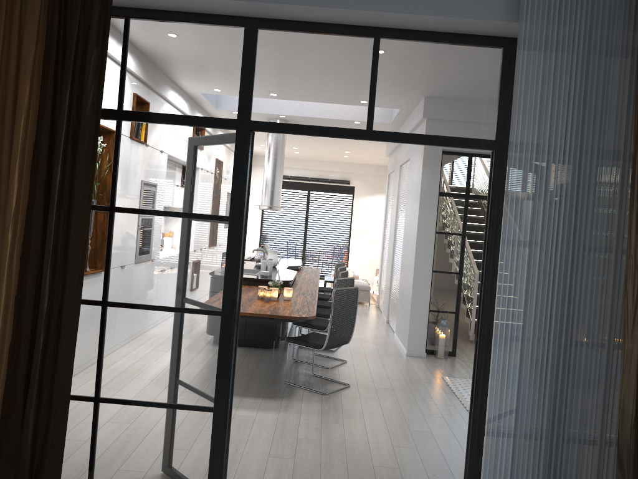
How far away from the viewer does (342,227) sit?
1570cm

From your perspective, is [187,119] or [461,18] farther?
[187,119]

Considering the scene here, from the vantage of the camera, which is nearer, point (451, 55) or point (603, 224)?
point (603, 224)

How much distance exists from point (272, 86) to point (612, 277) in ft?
6.48

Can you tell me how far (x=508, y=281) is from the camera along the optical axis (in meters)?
2.70

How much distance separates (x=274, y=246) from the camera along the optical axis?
52.3ft

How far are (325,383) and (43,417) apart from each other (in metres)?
3.37

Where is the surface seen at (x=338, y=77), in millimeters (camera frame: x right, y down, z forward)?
(102, -796, 2974)

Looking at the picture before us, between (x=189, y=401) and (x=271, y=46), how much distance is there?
1.97 metres

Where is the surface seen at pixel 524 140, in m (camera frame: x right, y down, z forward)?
(1.01, -0.41, 2.70)

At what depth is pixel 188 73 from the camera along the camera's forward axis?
298 cm

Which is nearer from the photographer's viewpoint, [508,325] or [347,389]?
[508,325]

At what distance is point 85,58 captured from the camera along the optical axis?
2.68 meters

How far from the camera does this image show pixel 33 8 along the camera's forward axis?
8.82 feet

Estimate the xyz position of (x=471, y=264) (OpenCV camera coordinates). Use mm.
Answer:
(2395, 624, 8685)

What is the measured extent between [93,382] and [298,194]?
1285 centimetres

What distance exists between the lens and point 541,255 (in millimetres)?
2711

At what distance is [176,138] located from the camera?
299 centimetres

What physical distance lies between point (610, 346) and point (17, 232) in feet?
9.68

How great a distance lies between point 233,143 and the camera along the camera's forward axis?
298 cm

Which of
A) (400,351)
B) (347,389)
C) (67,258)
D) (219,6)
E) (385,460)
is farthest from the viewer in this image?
(400,351)

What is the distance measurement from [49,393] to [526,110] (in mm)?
2686

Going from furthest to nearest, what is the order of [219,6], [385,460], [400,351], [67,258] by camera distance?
[400,351]
[385,460]
[219,6]
[67,258]
